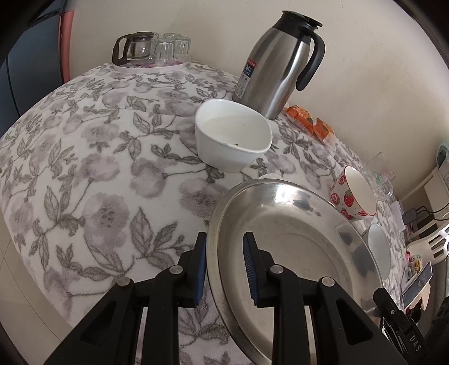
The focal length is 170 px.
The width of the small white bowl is 0.10 meters.
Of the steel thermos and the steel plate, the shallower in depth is the steel plate.
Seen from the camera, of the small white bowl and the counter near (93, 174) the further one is the small white bowl.
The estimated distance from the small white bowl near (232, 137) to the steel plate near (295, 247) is 0.21 meters.
